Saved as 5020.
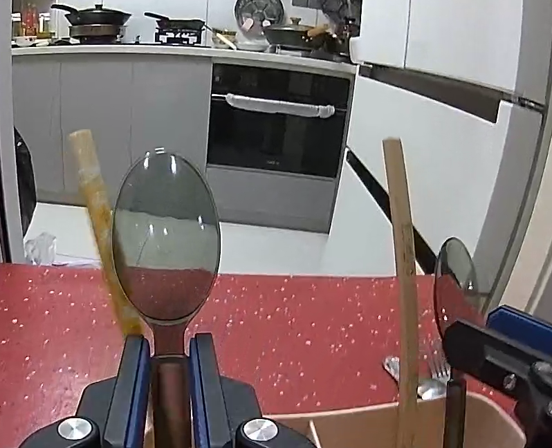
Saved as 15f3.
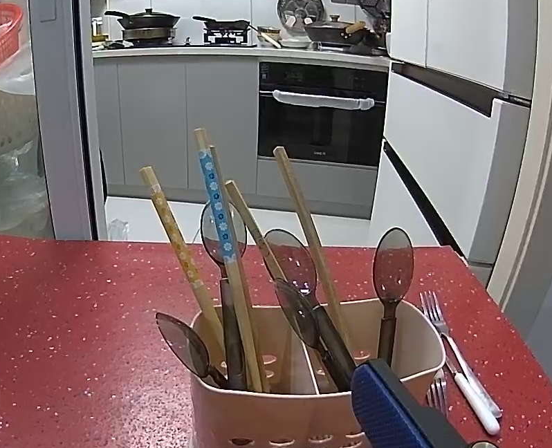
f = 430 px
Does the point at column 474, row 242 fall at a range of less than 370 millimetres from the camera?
No.
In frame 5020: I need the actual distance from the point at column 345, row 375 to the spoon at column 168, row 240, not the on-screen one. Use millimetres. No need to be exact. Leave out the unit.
289
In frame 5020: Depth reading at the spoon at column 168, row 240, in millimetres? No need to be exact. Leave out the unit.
127
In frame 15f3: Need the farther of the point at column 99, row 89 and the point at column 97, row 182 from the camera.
point at column 99, row 89
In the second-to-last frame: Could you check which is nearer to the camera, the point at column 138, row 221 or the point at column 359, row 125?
point at column 138, row 221
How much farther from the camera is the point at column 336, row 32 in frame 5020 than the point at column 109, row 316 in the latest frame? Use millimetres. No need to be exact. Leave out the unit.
1625
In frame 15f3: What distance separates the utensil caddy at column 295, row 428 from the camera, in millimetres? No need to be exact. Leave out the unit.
229
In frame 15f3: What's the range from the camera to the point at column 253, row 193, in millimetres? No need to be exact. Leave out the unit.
2119
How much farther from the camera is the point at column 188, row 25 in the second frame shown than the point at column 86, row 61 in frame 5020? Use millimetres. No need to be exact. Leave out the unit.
380
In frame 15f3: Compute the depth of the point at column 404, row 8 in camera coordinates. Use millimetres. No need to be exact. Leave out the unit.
1138
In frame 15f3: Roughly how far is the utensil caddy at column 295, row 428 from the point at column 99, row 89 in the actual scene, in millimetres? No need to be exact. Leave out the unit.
2086
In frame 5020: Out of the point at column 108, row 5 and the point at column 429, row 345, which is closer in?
point at column 429, row 345
